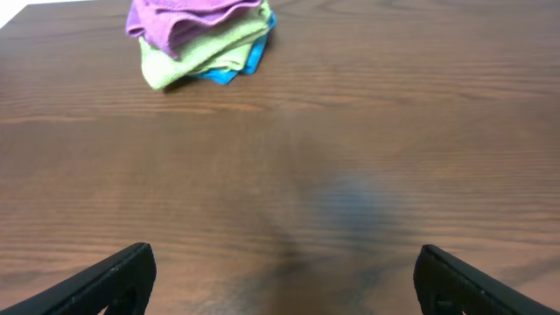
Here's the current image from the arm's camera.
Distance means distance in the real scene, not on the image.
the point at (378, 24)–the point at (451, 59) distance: 12.6 centimeters
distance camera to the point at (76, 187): 30.7 centimeters
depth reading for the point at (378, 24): 44.8 centimeters
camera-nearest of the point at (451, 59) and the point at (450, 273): The point at (450, 273)
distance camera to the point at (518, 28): 41.6 centimeters
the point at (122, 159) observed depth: 32.5 centimeters
